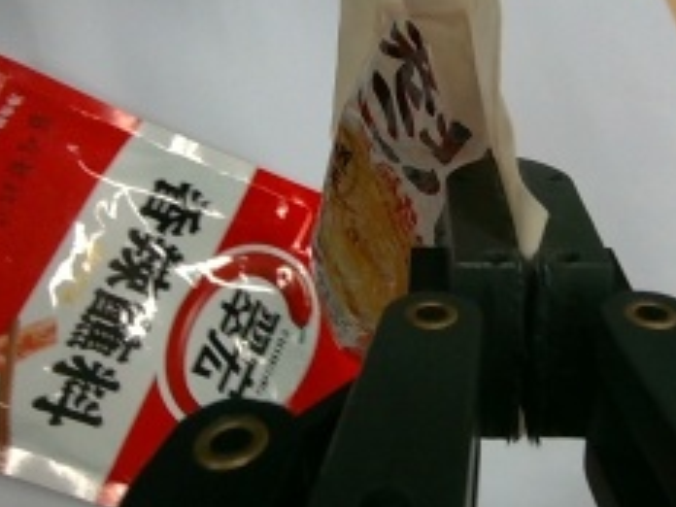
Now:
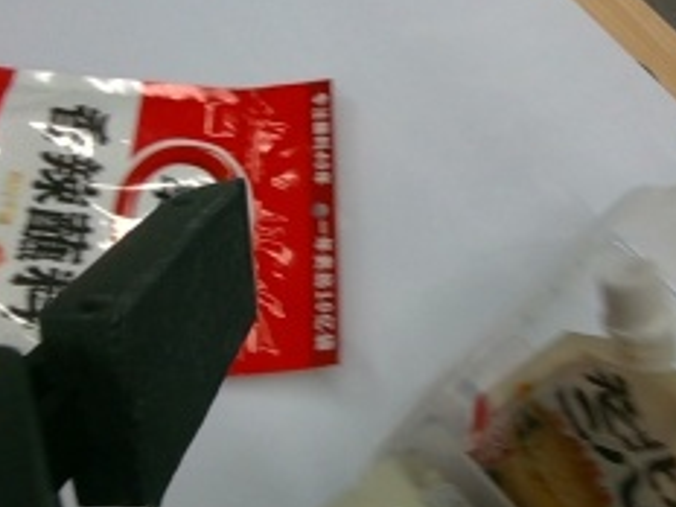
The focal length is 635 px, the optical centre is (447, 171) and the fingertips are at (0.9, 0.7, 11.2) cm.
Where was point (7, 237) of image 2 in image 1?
[66, 317]
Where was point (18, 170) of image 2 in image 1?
[102, 243]
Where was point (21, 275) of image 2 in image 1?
[65, 363]
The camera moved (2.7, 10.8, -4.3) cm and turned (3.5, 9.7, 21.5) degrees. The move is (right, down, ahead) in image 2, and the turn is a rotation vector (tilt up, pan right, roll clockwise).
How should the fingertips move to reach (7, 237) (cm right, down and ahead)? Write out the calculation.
In image 1: (66, 317)
Lens distortion: small
Corrected for the turn = (66, 317) rotated by (-3.5, -9.7, -21.5) degrees = (-3, 549)
Parallax in y = 549 - 237 = 312 px
Pixels from centre = 549 - 171 = 378 px
Depth = (focal length · move down - pixels from centre · move ahead) / parallax = (635 · 10.8 - 378 · (-4.3)) / 312 = (6858 - (-1625.4)) / 312 = 8483.4 / 312 = 27.2 cm
Right of the camera ≈ -19.1 cm
Down from the camera ≈ 2.9 cm
From the fingertips = (right, down, depth) - fingertips = (-19.1, 2.9, 27.2) - (0.9, 0.7, 11.2) = (-20.0, 2.2, 16.0) cm
If I closed now, would that point be between the fingertips? no
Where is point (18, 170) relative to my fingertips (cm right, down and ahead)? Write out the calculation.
In image 1: (102, 243)
Lens distortion: small
Corrected for the turn = (102, 243) rotated by (-3.5, -9.7, -21.5) degrees = (10, 452)
Parallax in y = 452 - 170 = 282 px
Pixels from centre = 452 - 171 = 281 px
Depth = (focal length · move down - pixels from centre · move ahead) / parallax = (635 · 10.8 - 281 · (-4.3)) / 282 = (6858 - (-1208.3)) / 282 = 8066.3 / 282 = 28.6 cm
Right of the camera ≈ -19.5 cm
Down from the camera ≈ 0.0 cm
From the fingertips = (right, down, depth) - fingertips = (-19.5, 0.0, 28.6) - (0.9, 0.7, 11.2) = (-20.4, -0.7, 17.4) cm
If I closed now, would that point be between the fingertips? no
